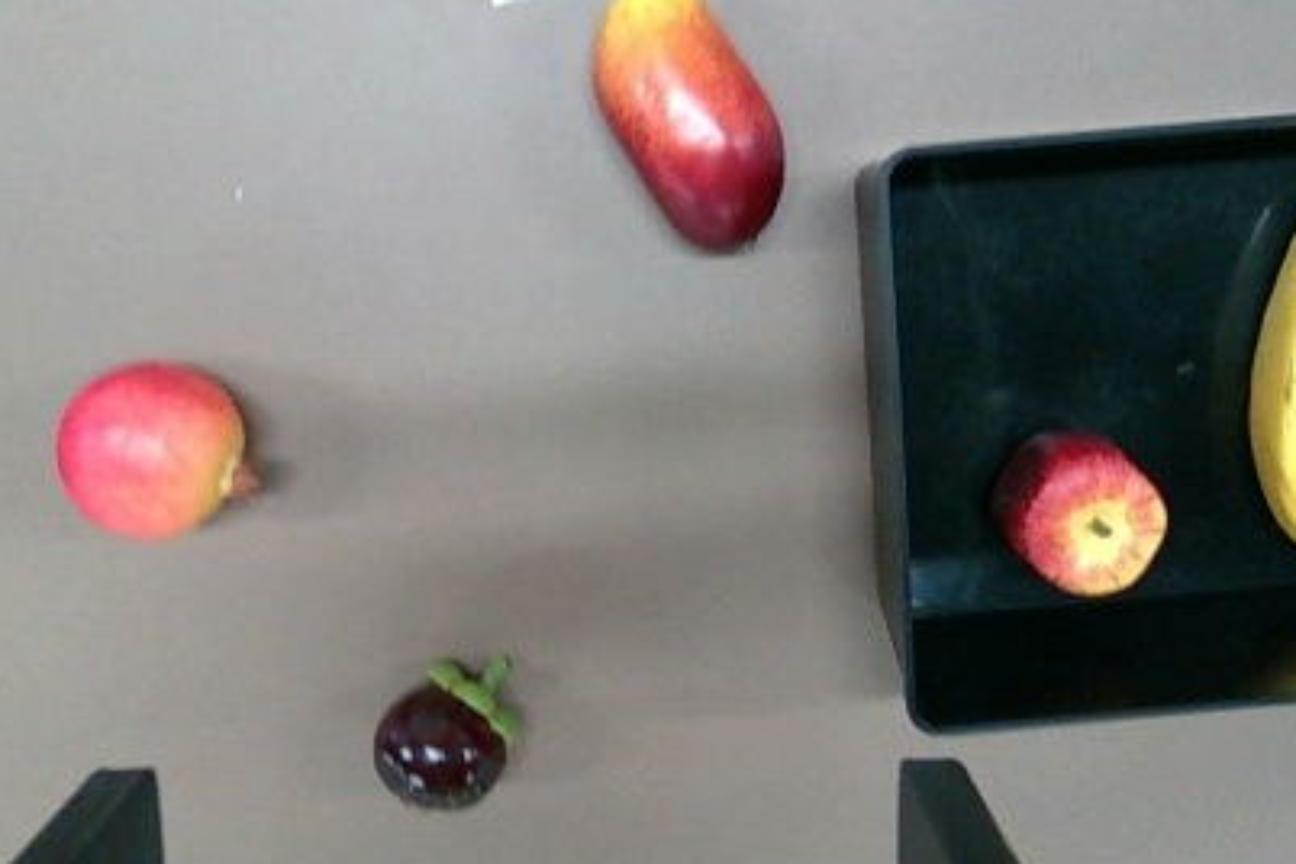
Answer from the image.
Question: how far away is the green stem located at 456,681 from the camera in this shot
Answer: Around 587 millimeters.

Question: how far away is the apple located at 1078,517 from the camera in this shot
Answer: Around 538 millimeters.

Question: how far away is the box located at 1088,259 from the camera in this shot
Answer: Around 583 millimeters.

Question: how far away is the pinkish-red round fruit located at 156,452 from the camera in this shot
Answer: Around 524 millimeters.

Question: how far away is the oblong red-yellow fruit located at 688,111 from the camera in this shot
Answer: Around 515 millimeters.

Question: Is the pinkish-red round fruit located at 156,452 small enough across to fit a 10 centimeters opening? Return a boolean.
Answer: true

